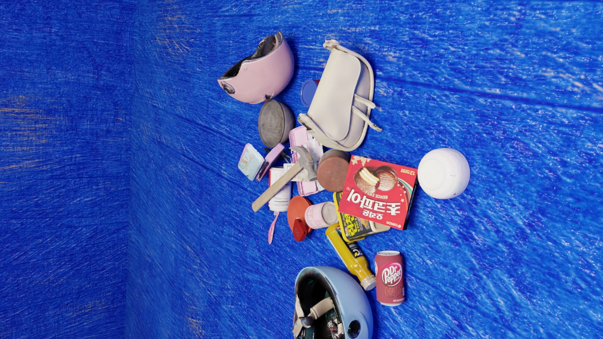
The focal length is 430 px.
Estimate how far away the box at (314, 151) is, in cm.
121.5
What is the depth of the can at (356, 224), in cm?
104.5
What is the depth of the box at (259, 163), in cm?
132.7
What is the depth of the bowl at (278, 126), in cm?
132.5
